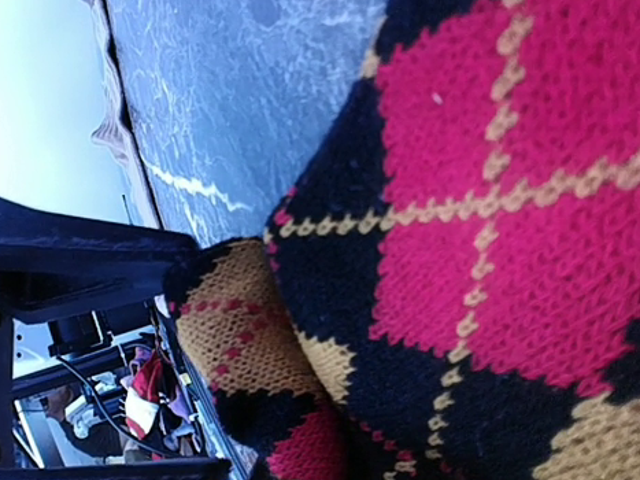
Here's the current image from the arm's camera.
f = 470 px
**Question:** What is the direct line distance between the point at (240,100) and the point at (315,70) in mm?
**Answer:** 37 mm

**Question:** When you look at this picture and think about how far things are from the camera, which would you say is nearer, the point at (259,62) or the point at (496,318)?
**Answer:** The point at (496,318)

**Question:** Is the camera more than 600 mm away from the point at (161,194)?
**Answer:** Nope

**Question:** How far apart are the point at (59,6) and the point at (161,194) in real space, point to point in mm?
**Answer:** 474 mm

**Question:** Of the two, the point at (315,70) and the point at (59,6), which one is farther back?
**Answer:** The point at (59,6)

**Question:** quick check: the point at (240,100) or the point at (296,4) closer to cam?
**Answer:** The point at (296,4)

